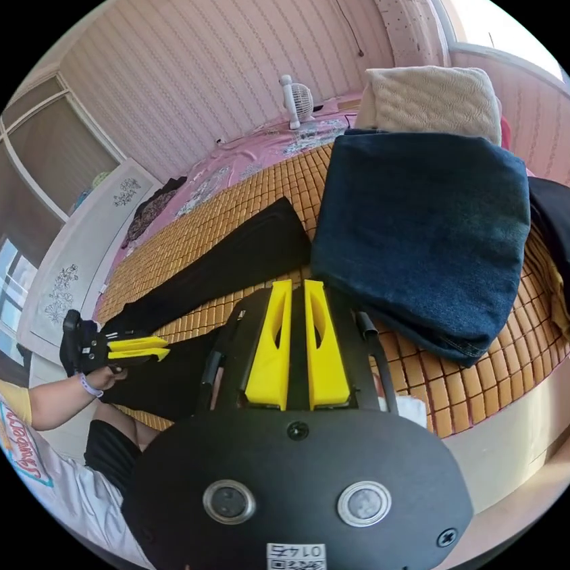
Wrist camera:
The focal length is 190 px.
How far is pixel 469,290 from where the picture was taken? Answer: 14.8 cm
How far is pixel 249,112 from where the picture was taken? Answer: 120.5 cm
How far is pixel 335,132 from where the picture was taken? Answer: 62.2 cm
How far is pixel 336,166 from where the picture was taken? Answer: 23.7 cm
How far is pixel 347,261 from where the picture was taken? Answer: 24.3 cm
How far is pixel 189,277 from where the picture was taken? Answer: 49.3 cm
